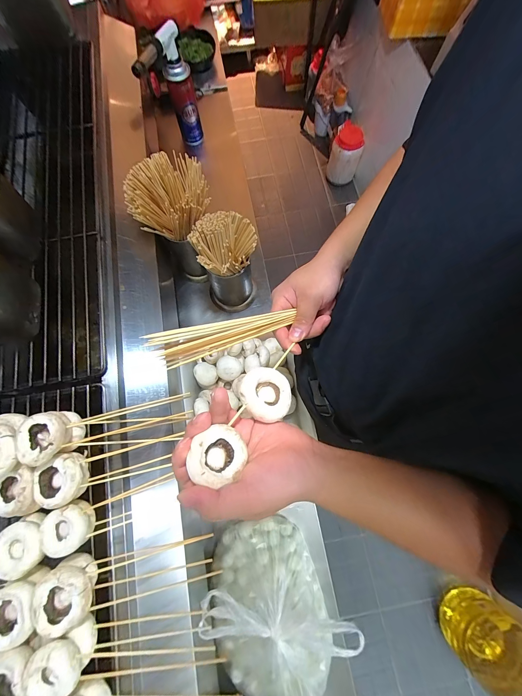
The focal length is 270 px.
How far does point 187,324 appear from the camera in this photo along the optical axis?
66.5cm

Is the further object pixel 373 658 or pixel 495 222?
pixel 373 658

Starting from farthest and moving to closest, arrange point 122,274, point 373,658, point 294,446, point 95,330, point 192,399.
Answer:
point 373,658 → point 95,330 → point 192,399 → point 122,274 → point 294,446

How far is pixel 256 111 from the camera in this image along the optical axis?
1.679m

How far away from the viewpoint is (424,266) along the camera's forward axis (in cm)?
37.2

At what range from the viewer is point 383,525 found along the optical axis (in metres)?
0.244

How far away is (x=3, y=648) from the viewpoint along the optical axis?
270 millimetres

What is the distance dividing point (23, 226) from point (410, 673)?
6.319ft

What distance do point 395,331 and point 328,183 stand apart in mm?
1507

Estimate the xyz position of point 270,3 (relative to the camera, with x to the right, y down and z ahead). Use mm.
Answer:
(43, -1637, 1260)

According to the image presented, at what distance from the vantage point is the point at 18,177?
0.570 metres

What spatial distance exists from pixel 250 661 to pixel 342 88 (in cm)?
214.6

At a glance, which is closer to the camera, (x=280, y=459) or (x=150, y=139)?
(x=280, y=459)

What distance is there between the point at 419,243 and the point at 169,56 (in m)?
0.684

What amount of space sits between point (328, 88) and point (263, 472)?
6.337 feet

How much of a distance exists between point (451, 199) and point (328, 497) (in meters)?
0.383

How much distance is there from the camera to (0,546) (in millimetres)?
291

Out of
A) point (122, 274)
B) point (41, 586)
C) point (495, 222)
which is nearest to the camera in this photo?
point (41, 586)

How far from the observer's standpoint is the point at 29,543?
0.298 metres

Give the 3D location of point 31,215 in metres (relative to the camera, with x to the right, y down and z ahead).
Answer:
(-0.359, -0.207, 0.415)

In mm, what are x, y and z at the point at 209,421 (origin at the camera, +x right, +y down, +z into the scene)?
(-44, 64, 230)

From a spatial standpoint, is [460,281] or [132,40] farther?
[132,40]

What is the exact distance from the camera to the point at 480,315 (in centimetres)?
34.8
